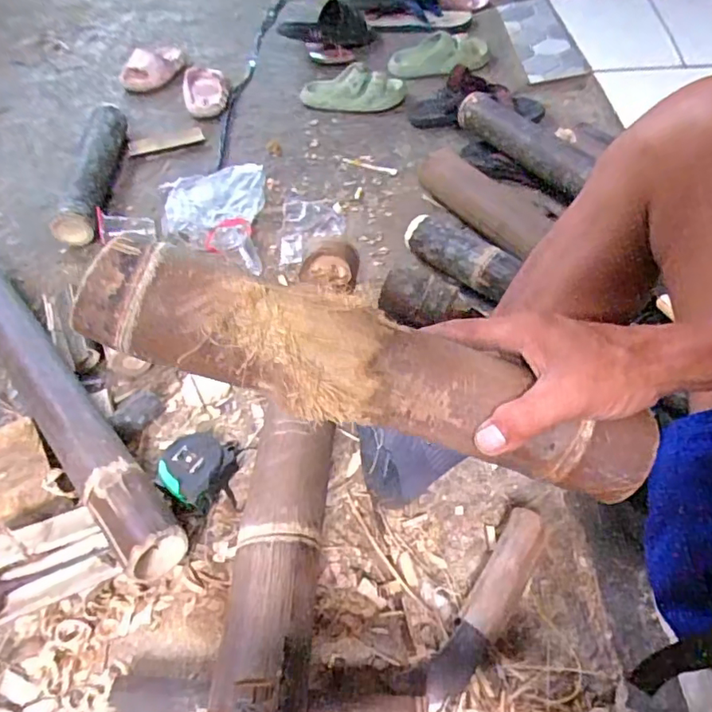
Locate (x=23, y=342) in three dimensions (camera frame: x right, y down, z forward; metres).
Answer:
(-0.409, -0.016, 0.675)

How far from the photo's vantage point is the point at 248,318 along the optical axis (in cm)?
30.6

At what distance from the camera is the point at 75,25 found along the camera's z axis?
139.2cm

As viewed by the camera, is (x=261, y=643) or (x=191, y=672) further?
(x=191, y=672)

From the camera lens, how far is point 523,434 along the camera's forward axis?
1.021 ft

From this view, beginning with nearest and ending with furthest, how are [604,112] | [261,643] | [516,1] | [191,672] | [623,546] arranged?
[261,643], [191,672], [623,546], [604,112], [516,1]

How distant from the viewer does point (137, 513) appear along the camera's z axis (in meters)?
0.519

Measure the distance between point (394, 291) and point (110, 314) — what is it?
0.499 metres

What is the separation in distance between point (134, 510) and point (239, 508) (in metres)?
0.132

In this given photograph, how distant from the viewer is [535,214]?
90.7 centimetres

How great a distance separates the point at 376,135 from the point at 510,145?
29.3 cm

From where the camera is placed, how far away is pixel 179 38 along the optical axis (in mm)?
1369

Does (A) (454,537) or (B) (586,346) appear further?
(A) (454,537)

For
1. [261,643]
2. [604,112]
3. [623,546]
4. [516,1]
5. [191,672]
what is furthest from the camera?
[516,1]

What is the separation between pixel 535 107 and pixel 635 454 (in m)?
0.932

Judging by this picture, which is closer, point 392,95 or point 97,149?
point 97,149

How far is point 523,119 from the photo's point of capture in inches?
40.03

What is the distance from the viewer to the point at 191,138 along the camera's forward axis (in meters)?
1.075

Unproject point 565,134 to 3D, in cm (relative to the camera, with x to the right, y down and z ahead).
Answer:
(33.4, -35.3, 87.3)

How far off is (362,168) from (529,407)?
31.68 inches

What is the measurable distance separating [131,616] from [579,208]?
0.568 metres

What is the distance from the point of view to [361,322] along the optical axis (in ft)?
1.070

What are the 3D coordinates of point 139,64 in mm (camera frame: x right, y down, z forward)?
(-467, -629, 1186)
